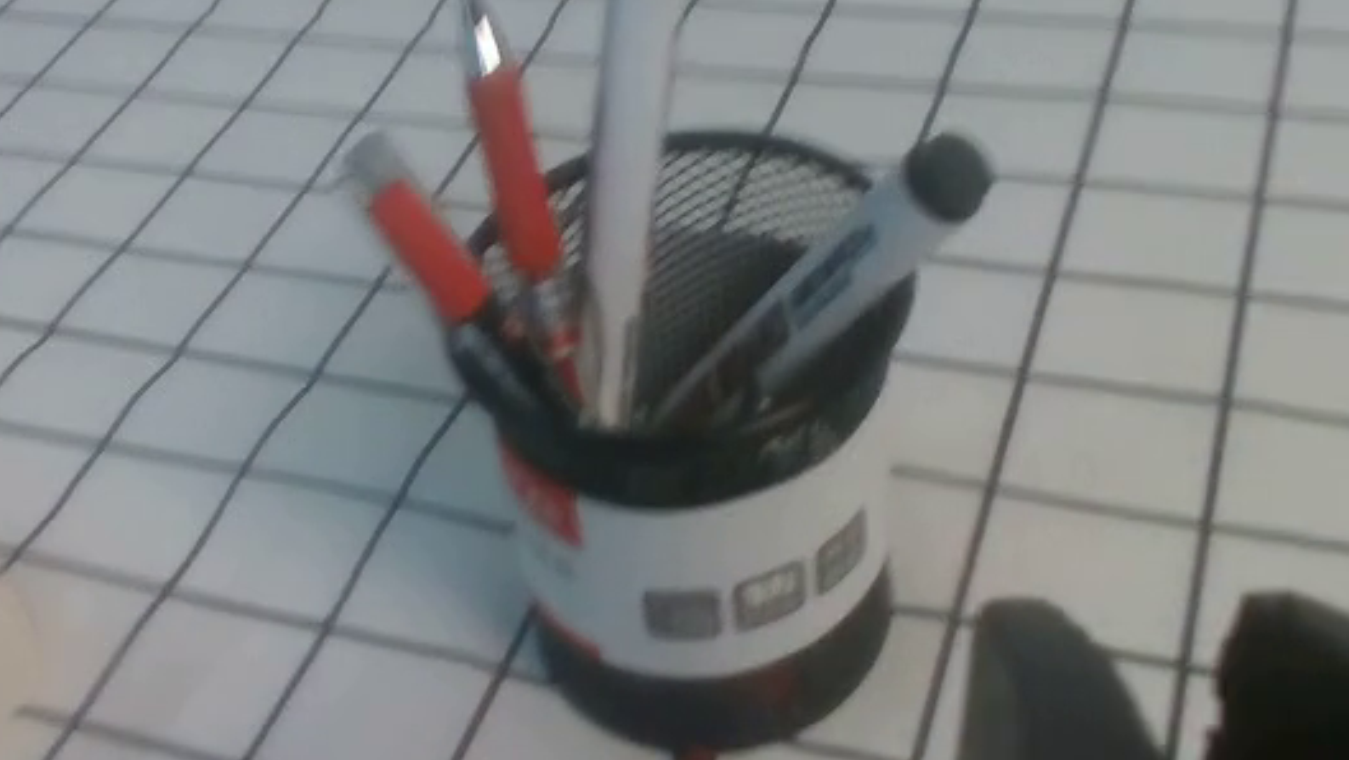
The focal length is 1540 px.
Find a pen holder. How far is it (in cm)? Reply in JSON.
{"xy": [707, 575], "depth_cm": 30.1}
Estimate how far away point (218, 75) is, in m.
0.58
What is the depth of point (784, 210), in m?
0.33
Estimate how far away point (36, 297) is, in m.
0.51
